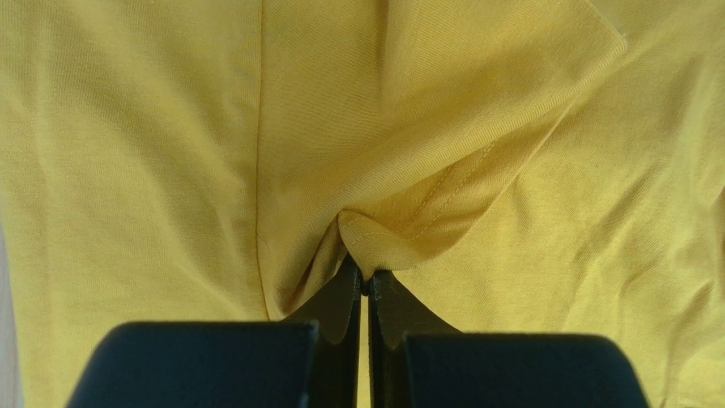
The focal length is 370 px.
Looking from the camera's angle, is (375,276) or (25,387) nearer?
(375,276)

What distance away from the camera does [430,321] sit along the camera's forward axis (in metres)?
0.078

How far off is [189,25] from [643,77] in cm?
15.8

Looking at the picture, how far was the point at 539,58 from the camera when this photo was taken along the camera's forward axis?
0.124 meters

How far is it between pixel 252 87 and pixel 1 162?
0.321 ft

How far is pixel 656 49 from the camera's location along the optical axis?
12.7cm

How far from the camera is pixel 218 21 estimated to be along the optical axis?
0.120m

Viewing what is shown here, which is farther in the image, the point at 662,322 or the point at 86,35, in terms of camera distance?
the point at 662,322

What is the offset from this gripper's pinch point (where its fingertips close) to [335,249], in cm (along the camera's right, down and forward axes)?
(-1.2, -0.3, -1.0)

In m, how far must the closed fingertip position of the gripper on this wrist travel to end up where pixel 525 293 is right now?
0.074

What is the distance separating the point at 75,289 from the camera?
0.503ft

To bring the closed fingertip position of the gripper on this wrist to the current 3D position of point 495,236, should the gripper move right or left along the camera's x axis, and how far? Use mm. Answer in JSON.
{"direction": "right", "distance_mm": 53}

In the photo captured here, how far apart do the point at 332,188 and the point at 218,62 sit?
0.189 feet

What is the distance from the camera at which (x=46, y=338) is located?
0.162 m

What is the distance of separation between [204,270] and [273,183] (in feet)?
0.162

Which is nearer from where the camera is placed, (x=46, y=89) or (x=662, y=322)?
(x=46, y=89)

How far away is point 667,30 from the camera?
0.410 feet

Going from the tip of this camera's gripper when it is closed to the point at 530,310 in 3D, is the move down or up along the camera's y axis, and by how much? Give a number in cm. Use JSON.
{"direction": "down", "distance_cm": 2.7}

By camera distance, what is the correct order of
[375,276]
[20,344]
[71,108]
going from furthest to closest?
1. [20,344]
2. [71,108]
3. [375,276]

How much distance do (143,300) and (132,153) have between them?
6.4cm

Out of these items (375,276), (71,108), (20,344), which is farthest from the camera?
(20,344)

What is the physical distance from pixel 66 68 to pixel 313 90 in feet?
0.273

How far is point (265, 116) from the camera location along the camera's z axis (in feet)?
0.429

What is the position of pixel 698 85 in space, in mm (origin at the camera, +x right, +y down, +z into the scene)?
(120, -44, 132)

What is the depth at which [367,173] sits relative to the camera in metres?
0.133

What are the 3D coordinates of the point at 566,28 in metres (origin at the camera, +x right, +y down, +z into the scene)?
(0.066, -0.060, 0.121)

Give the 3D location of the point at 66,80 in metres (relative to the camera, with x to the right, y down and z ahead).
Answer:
(-0.103, -0.043, 0.124)
